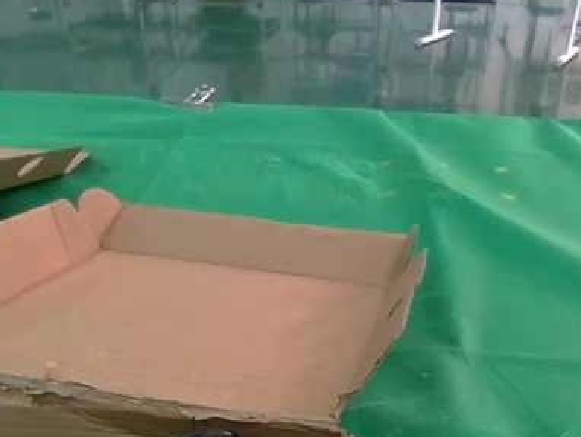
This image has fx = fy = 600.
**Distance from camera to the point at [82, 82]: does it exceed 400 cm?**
no

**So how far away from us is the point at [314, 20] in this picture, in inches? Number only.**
153.9

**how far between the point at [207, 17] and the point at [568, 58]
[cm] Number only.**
227.8

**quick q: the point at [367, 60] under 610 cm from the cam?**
yes

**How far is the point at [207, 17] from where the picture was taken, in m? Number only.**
4.057

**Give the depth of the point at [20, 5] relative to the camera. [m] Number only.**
4.453

